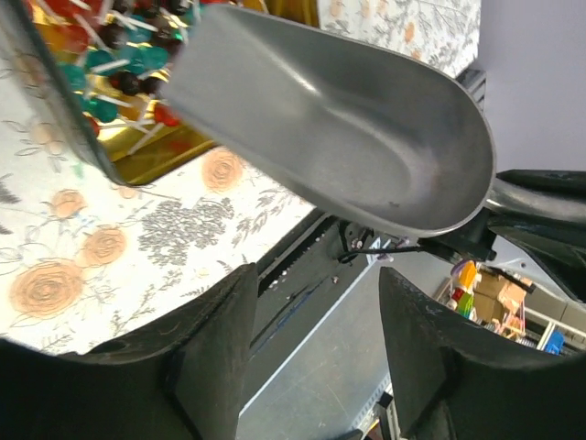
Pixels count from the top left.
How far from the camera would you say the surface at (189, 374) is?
7.2 cm
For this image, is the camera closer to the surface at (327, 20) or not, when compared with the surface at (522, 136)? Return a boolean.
true
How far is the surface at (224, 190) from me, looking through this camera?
33.9 cm
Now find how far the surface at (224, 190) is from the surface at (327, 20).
18.0 cm
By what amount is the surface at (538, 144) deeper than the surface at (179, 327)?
57.3 cm
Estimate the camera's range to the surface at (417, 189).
17.2 cm
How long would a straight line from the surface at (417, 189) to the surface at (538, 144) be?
62.9 cm
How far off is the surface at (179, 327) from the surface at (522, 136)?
75.2 cm
